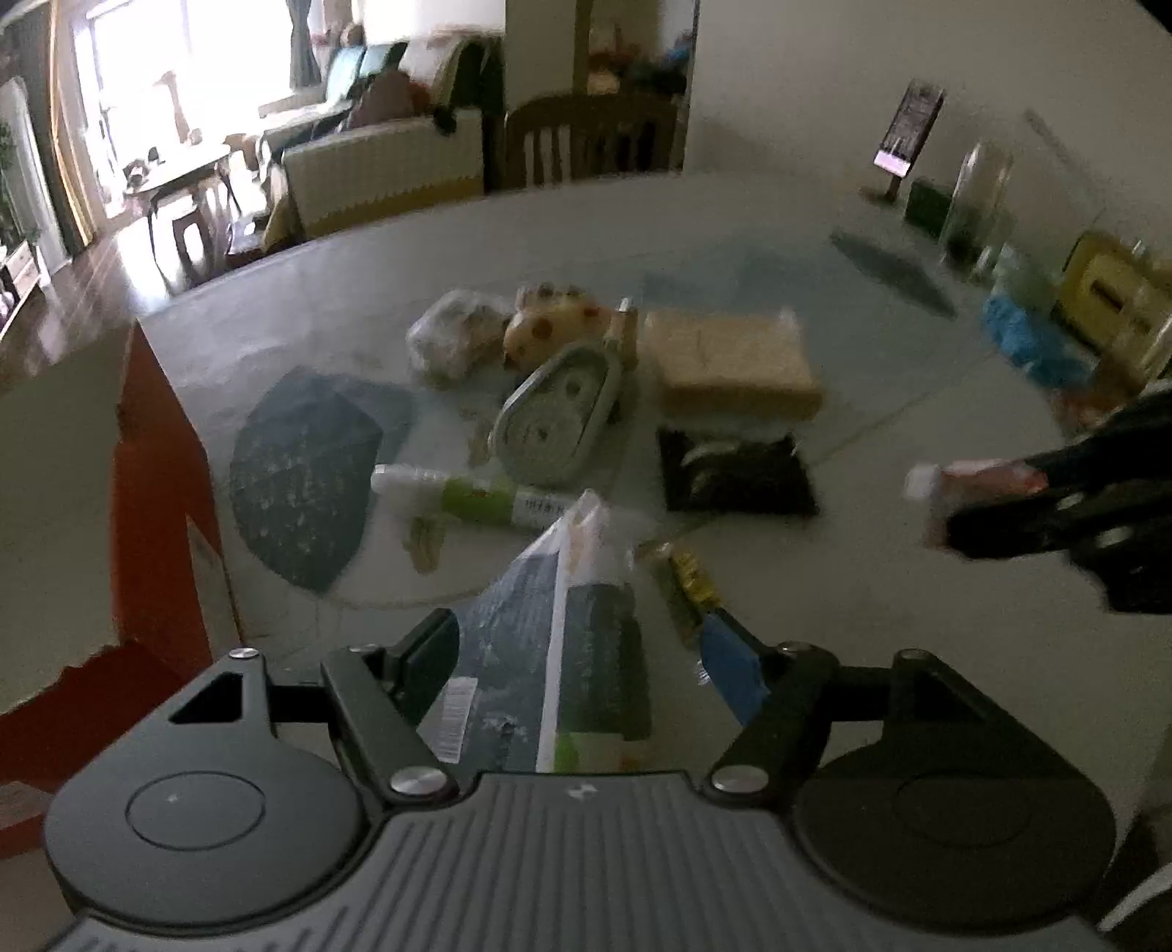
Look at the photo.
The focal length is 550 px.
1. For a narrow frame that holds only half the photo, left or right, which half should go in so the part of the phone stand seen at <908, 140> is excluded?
left
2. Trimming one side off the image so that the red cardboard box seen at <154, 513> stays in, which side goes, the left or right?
right
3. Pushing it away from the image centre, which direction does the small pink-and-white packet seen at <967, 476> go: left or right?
right
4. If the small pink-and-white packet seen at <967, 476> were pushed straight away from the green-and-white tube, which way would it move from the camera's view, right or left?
right
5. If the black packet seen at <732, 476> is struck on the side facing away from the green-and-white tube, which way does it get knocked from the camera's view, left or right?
left
